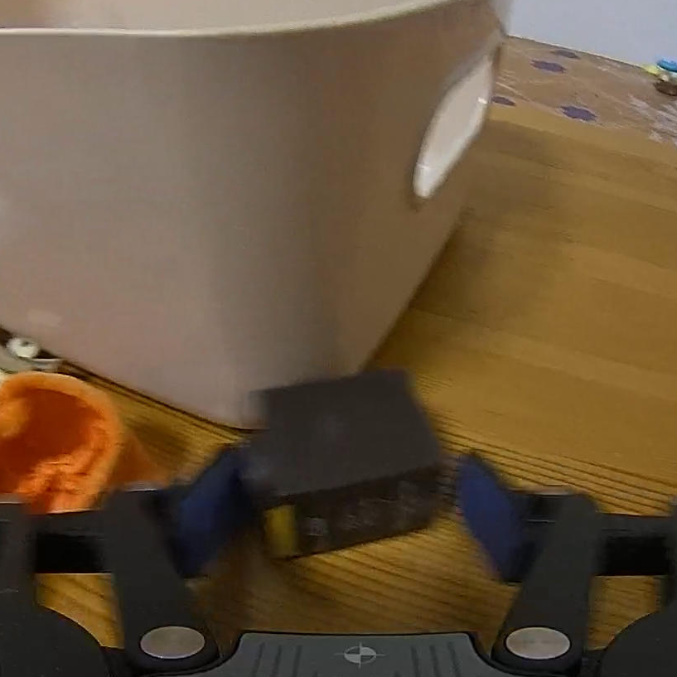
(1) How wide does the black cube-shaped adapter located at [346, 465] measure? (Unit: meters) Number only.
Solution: 0.041
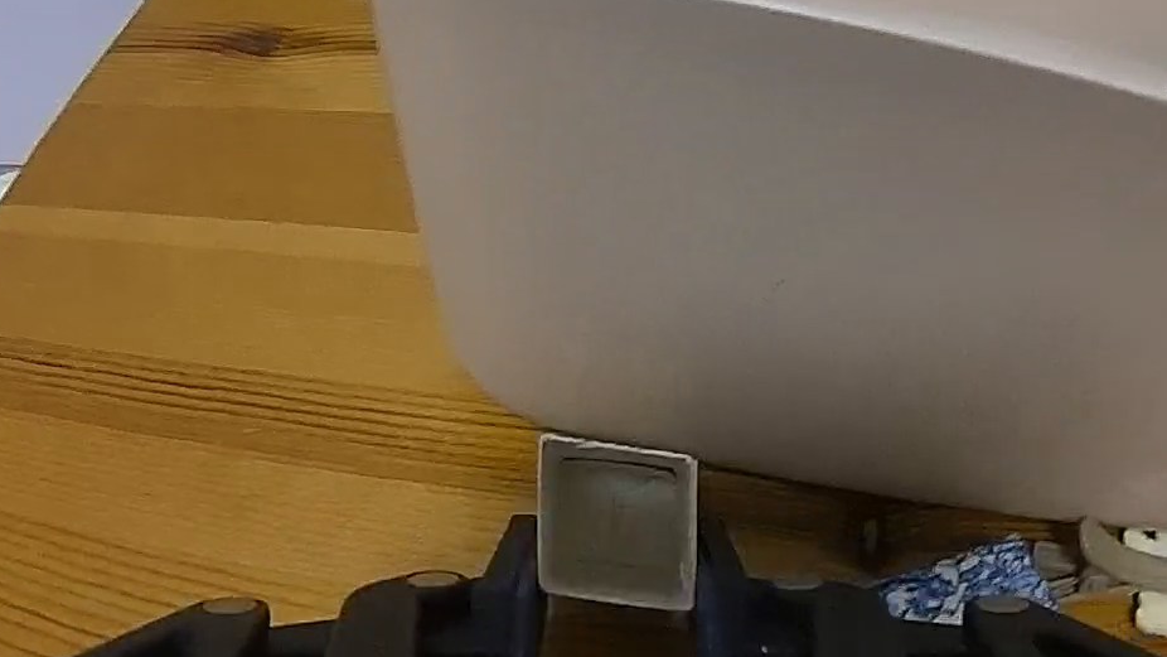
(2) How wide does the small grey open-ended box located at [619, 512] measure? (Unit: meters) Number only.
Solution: 0.023
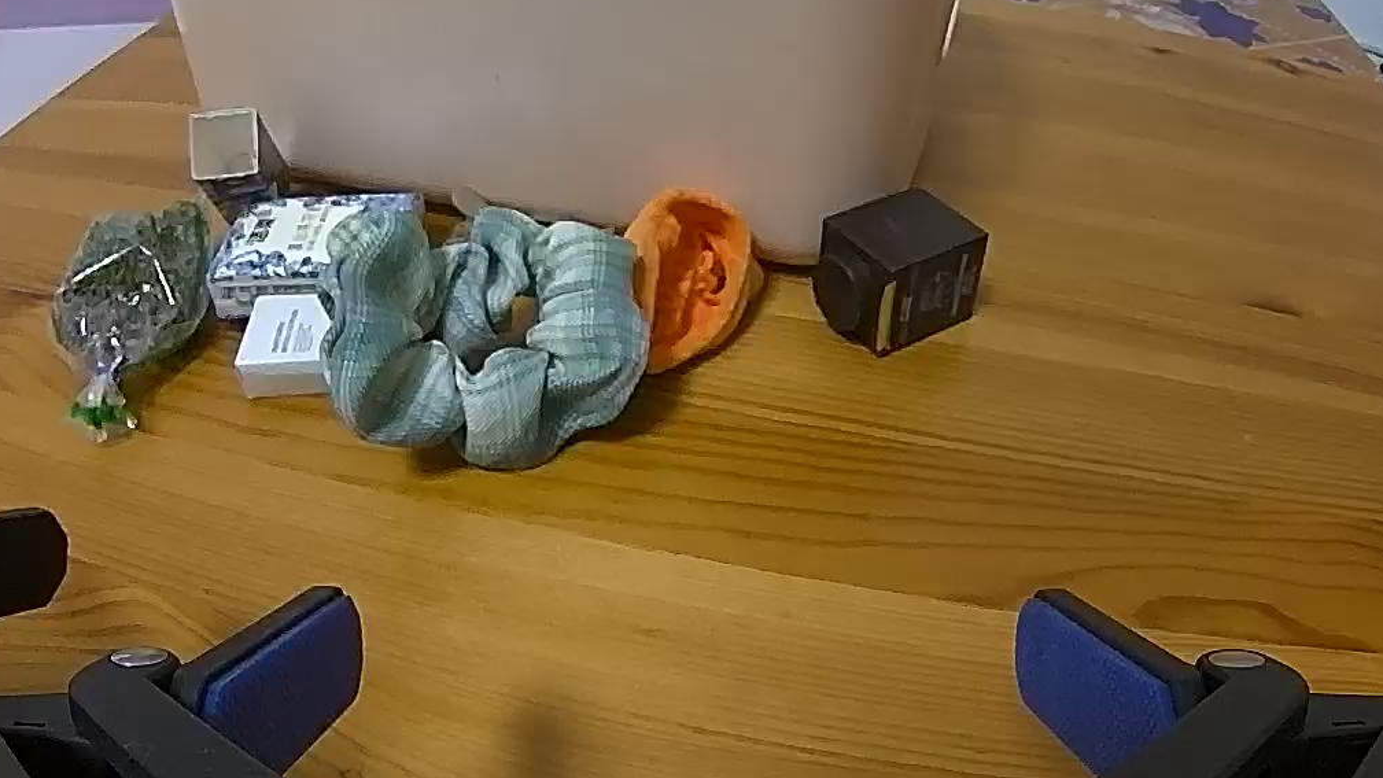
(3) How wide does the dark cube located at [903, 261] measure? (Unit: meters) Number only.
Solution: 0.054
